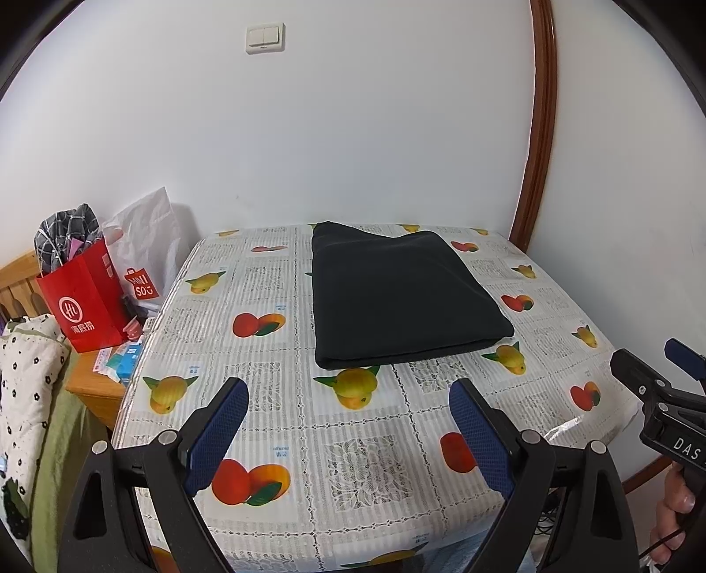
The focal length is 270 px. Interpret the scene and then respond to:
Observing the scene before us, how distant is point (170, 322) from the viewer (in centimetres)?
38.4

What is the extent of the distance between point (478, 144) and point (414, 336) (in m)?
0.635

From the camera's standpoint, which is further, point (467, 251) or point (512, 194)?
point (512, 194)

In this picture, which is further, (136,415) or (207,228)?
(207,228)

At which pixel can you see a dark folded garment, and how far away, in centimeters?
(397, 295), 37.7 centimeters

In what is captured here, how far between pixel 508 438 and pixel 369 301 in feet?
1.007

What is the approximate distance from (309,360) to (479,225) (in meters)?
0.719

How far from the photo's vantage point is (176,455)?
61 millimetres

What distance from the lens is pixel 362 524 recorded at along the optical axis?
0.190 meters

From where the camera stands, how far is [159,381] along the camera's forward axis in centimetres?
29.3

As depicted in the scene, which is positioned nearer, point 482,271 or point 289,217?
point 482,271

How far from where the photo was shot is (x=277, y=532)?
177 mm

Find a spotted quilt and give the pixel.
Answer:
(22, 375)

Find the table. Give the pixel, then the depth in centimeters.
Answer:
(362,445), 25.9 centimeters

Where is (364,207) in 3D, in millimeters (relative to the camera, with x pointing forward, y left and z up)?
(692, -40, 264)

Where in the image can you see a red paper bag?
(84, 304)

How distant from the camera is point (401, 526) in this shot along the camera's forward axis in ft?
0.615

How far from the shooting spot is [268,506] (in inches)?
7.80

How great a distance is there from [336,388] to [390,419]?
0.074 m

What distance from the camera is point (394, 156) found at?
61.6 cm

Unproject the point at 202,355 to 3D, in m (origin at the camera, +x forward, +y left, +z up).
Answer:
(0.339, 0.208, -0.071)

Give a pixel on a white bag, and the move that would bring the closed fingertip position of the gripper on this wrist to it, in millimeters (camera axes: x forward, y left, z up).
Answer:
(146, 251), offset (378, 487, 164)
